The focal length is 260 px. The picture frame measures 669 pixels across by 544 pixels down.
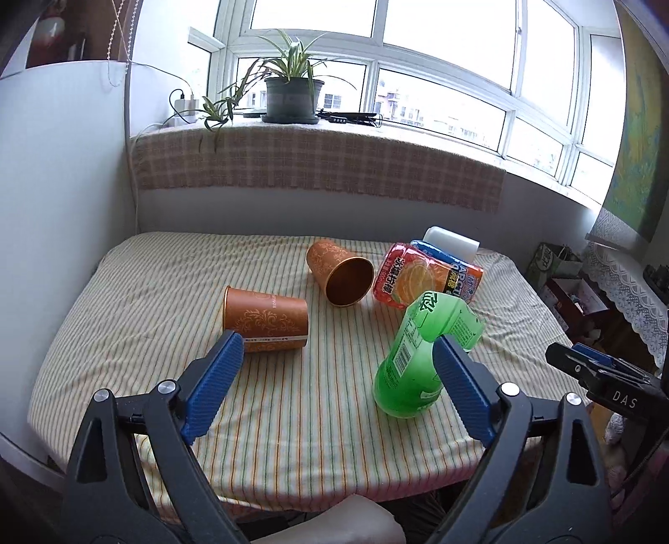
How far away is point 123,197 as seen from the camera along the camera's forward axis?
0.442m

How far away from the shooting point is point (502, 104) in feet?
3.485

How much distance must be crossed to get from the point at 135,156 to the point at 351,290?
56.8 cm

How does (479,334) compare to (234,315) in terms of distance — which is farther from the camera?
(234,315)

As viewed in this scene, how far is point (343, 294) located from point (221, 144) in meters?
0.397

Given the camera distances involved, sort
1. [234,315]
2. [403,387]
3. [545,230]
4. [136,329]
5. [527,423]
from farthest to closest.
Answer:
1. [545,230]
2. [136,329]
3. [234,315]
4. [403,387]
5. [527,423]

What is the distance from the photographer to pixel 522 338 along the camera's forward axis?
0.314m

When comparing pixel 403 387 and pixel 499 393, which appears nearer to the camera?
pixel 499 393

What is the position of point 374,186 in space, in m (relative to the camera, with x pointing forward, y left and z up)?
(0.550, -0.087, 0.174)

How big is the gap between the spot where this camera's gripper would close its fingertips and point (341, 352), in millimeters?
165

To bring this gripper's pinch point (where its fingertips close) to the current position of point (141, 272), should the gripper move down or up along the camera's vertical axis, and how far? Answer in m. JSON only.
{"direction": "up", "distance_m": 0.023}

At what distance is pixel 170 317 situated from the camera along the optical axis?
281 mm

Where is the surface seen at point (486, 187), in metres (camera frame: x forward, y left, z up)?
(0.567, -0.391, 0.202)

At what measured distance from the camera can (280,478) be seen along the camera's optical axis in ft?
0.511

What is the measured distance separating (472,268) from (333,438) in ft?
0.975

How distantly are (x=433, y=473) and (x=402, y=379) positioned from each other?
0.351 ft

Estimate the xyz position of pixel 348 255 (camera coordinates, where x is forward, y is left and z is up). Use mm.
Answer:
(323, -16, 12)

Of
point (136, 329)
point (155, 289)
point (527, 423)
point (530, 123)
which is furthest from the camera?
point (530, 123)

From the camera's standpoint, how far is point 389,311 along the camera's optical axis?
0.347 m

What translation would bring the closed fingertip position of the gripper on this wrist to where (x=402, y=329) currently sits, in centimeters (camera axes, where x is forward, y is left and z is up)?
(5.5, -5.0, -1.4)

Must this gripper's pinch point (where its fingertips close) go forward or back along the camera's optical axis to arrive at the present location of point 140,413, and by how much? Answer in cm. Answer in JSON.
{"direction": "back", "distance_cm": 7.7}

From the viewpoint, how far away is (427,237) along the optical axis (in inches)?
16.81

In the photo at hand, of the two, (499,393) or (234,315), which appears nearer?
(499,393)

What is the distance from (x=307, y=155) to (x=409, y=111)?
974 mm

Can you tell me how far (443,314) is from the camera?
0.181 m

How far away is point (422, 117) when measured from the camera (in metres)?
1.165

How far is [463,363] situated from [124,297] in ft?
1.354
